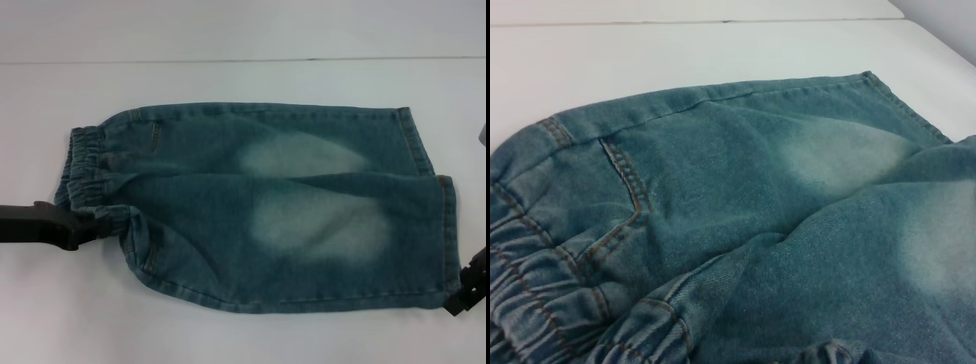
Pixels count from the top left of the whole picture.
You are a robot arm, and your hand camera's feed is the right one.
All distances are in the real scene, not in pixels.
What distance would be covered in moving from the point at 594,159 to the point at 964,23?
756 millimetres

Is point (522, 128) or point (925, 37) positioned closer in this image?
point (522, 128)

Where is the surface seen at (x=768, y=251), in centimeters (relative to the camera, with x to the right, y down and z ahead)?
(2.4, 3.9, 26.4)

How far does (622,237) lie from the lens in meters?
0.24

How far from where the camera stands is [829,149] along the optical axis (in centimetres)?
39.6

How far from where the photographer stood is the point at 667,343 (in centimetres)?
20.7

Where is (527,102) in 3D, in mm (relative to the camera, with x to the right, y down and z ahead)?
(-128, -52, 299)

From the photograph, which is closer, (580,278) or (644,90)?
(580,278)

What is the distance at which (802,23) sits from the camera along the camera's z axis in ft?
1.96

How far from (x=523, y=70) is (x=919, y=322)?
306 mm

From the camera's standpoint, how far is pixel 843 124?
0.43m

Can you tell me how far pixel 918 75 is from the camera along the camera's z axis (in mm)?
626

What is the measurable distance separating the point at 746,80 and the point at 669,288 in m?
0.26

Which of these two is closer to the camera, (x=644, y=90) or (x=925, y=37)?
(x=644, y=90)

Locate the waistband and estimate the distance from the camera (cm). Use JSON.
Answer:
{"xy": [528, 281], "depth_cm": 20.8}

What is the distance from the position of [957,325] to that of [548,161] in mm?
272

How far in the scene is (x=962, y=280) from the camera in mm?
328

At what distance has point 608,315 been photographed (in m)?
0.21
